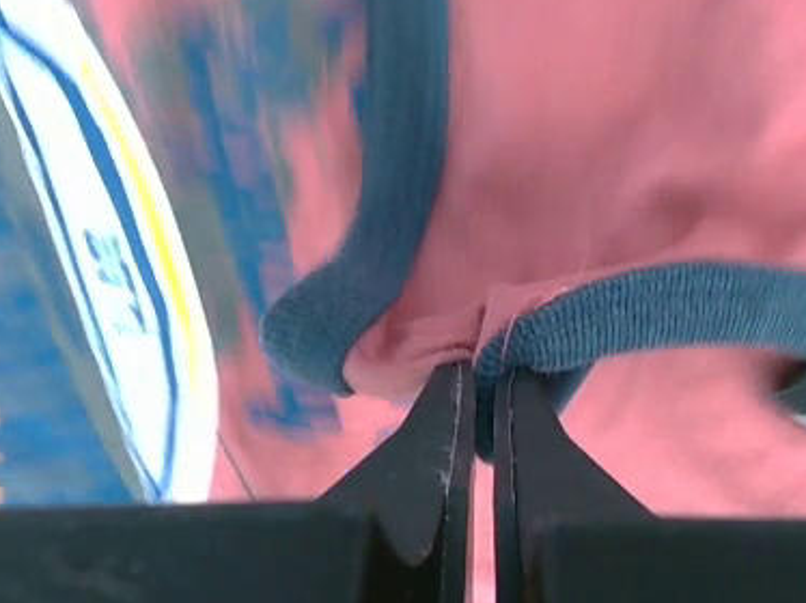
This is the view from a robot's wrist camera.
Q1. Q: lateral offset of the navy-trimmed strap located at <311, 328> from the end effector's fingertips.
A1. I'd say 4 cm to the left.

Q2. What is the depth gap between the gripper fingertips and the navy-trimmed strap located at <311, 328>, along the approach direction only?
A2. Around 4 cm to go.

